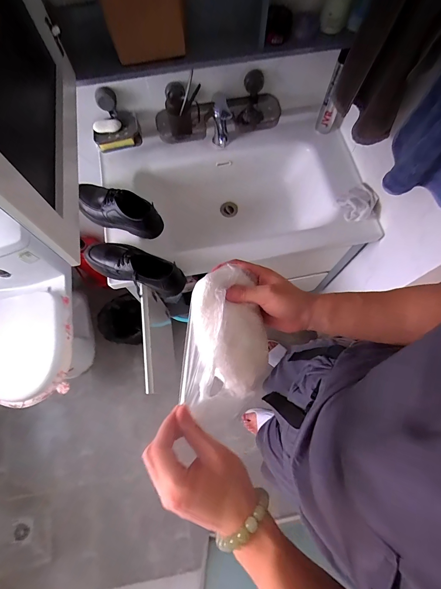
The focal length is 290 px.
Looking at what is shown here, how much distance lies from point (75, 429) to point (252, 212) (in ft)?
4.19

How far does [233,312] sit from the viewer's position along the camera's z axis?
374 millimetres

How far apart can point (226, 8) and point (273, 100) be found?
30.8 centimetres

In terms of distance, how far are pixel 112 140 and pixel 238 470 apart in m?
0.93

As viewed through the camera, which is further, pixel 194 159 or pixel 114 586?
pixel 114 586

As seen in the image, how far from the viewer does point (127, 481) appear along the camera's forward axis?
1.34 meters

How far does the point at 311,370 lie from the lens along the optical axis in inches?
22.77

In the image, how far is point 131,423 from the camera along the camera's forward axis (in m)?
1.35

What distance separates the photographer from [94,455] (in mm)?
1360

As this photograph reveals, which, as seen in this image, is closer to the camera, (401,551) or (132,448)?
(401,551)

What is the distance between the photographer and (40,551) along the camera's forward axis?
1.21 meters

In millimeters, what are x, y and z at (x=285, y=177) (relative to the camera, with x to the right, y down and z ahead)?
(236, -424, 1056)

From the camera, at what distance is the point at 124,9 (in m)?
0.63

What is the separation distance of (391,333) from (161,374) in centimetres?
121.1

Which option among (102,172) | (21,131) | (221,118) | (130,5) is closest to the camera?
(130,5)

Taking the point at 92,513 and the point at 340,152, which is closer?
the point at 340,152

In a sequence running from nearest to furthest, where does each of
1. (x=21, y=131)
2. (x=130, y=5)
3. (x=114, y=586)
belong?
(x=130, y=5)
(x=21, y=131)
(x=114, y=586)

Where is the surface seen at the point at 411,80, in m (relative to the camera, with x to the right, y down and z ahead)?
(0.401, -0.449, 0.612)

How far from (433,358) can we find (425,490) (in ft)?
0.39

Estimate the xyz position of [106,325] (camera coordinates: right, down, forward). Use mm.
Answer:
(-529, 145, 1352)

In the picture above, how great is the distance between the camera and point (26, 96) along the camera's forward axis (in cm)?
64.1

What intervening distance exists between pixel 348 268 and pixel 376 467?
0.91 meters

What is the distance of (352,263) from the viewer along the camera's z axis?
1.05 metres
